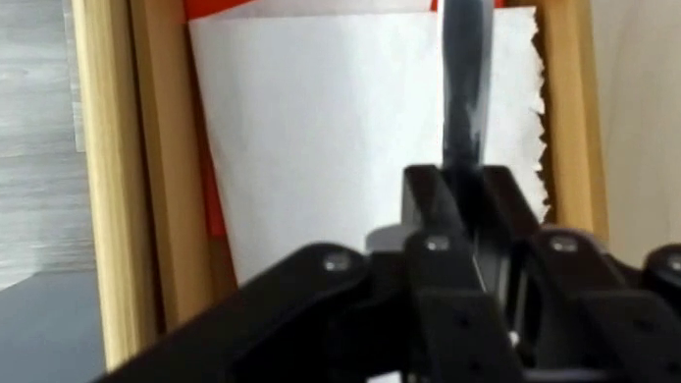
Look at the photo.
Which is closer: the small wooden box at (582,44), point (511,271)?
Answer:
Point (511,271)
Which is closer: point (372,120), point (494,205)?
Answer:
Point (494,205)
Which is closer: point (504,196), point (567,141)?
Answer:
Point (504,196)
